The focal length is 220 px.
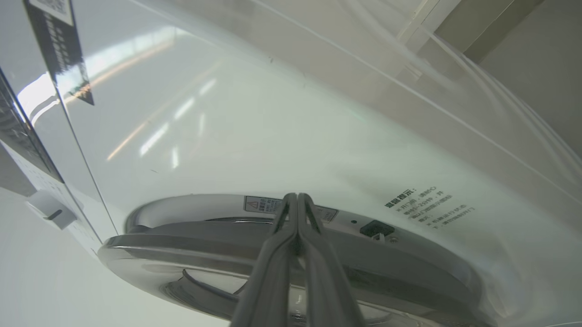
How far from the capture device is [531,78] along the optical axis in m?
0.577

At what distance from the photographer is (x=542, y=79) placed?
0.549 meters

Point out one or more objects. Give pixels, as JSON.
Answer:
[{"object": "latch socket", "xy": [375, 228]}]

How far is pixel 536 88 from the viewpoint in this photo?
555 millimetres
